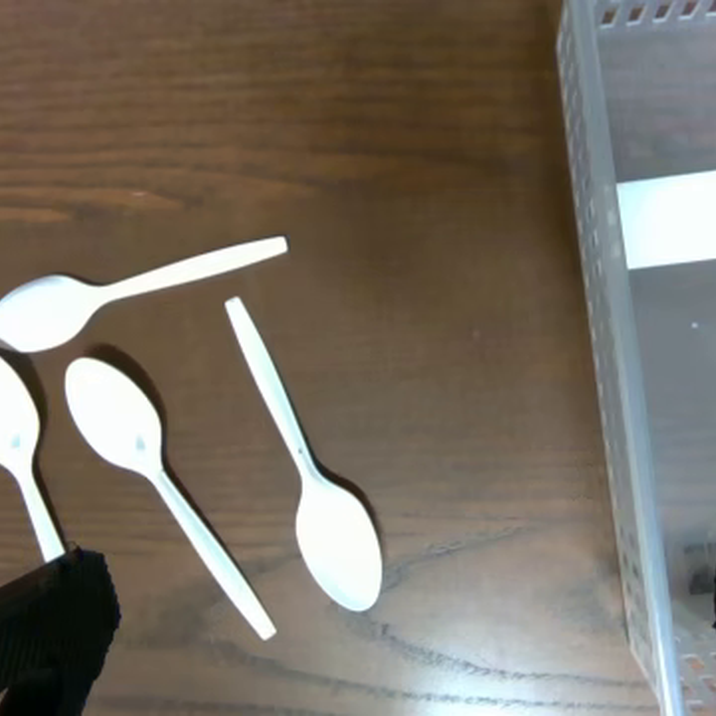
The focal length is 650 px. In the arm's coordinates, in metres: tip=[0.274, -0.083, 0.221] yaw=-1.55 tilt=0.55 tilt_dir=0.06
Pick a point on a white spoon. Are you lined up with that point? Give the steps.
White spoon: pixel (112, 408)
Going straight down, the gripper lands at: (416, 470)
Gap right in the image ≈ -0.154 m
Gap up in the image ≈ 0.030 m
Image right, in the arm's axes = (cos(yaw), sin(yaw)) = (cos(-1.55), sin(-1.55)) = (0.021, -1.000)
Image up, in the arm's axes = (-sin(yaw), cos(yaw)) = (1.000, 0.021)
Move = gap right × image right + gap up × image up = -0.154 × (0.021, -1.000) + 0.030 × (1.000, 0.021) = (0.027, 0.155) m
Target = tip + move = (0.274, -0.083) + (0.027, 0.155) = (0.301, 0.072) m
Distance to move = √(0.027² + 0.155²) = 0.157 m
Lined up (within 0.02 m)? 0.157 ≥ 0.02, so no
